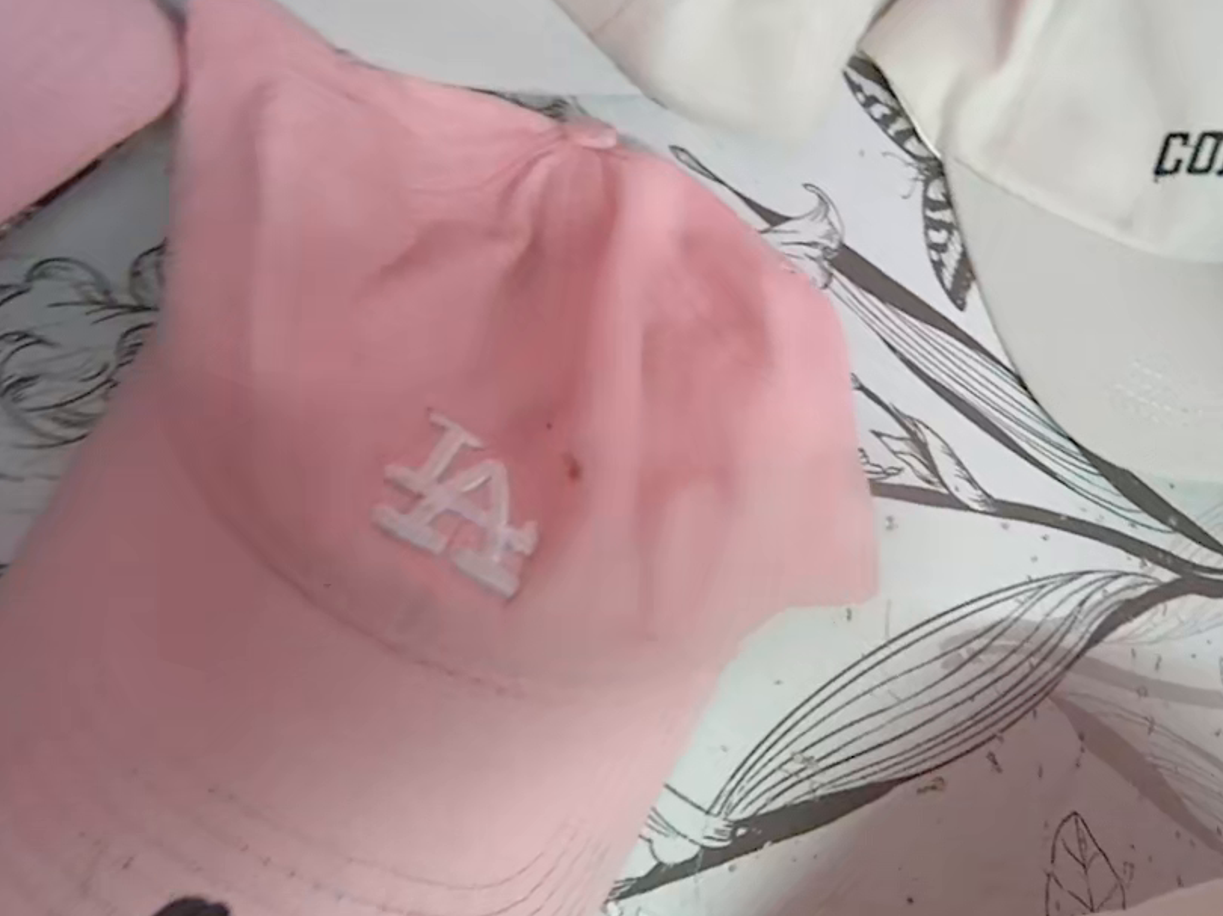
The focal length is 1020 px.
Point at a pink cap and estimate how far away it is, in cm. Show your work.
Location: (468, 471)
Edge pixels: (57, 498), (688, 733)
Size in pixels = √((688 - 57)² + (733 - 498)²) = 673 px
True size ≈ 13.2 cm
Distance = focal length × true size / size in pixels = 1020 × 13.2 / 673 = 20.0 cm
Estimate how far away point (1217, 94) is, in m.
0.341
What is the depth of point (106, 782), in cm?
16.7
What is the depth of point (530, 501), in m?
0.201
